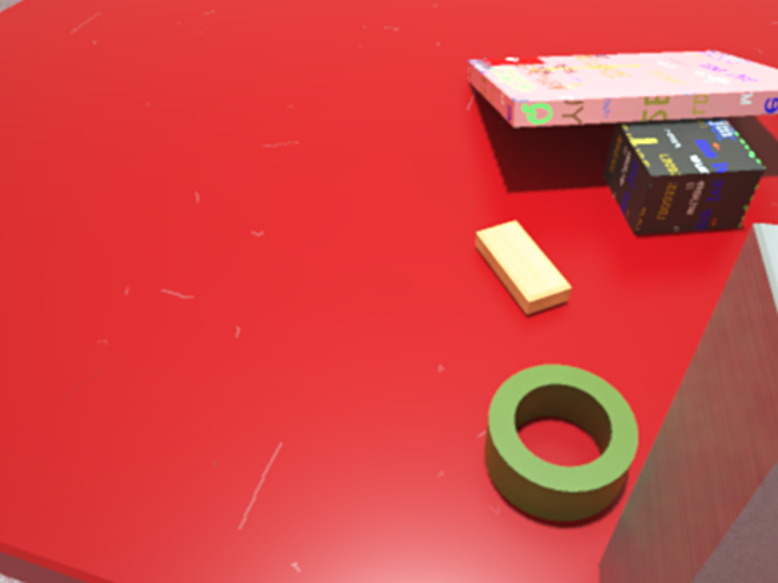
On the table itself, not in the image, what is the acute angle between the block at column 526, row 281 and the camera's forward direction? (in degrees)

21

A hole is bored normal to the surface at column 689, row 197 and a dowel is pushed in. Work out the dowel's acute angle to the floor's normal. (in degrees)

90

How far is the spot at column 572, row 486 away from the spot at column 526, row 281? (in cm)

9.7

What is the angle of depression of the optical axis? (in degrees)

45

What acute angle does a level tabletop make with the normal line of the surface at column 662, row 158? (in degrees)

90

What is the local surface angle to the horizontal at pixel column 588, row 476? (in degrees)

0

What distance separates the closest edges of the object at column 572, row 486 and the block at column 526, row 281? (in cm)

4.0

